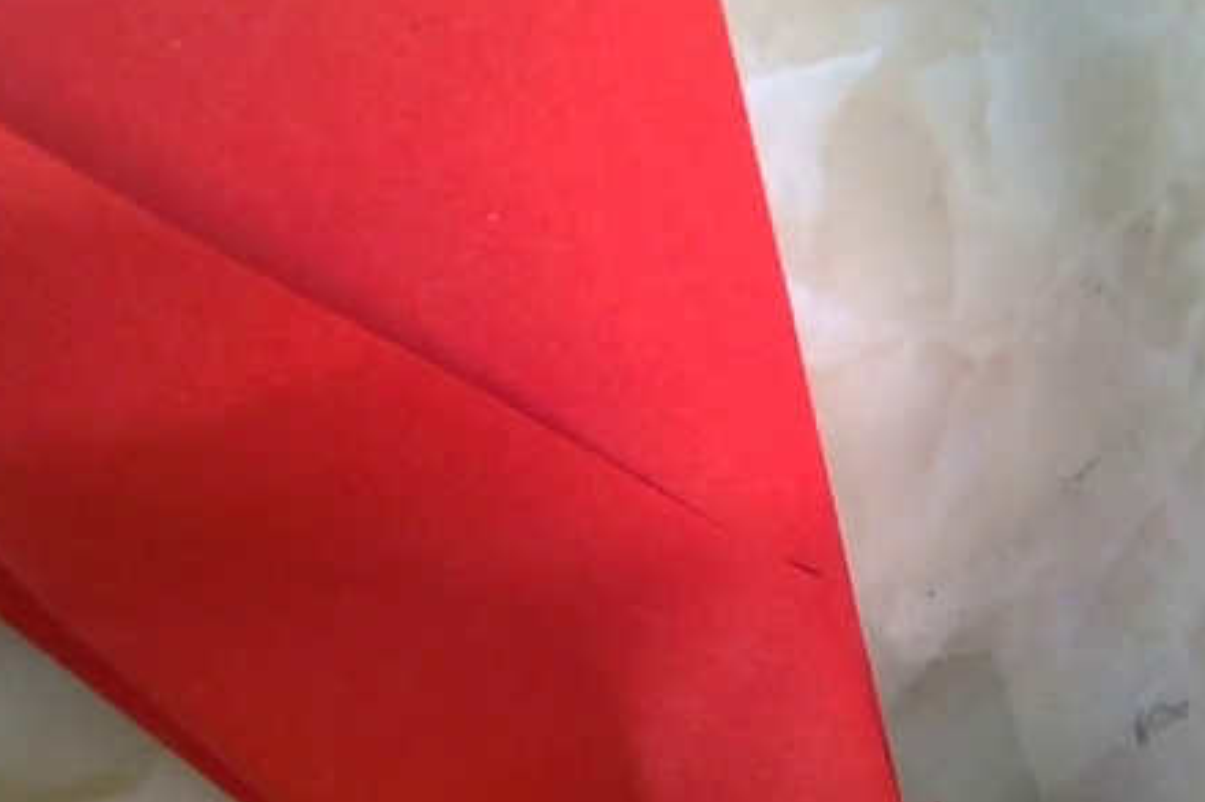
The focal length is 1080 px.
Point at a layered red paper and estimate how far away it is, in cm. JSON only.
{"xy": [291, 310], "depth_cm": 7.5}
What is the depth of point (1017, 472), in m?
0.129
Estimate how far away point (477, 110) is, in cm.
8.1
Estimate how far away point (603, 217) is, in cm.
8.9
